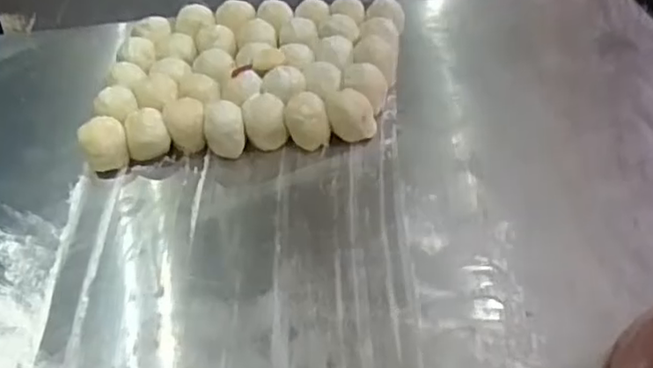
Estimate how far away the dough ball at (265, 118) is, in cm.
61.6
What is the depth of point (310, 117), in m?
0.59
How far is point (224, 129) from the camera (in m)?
0.59
